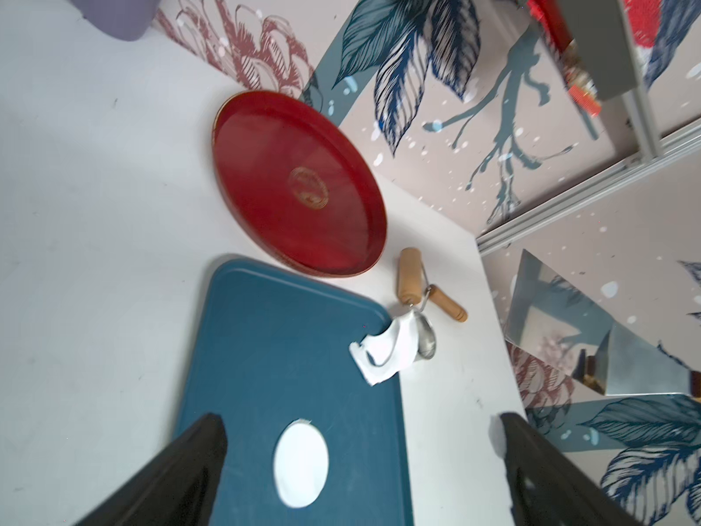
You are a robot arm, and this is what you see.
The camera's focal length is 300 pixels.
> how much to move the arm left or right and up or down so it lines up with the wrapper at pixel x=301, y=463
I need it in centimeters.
Left: 6.0 centimetres; down: 20.9 centimetres.
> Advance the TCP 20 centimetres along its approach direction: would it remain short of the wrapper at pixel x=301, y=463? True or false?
False.
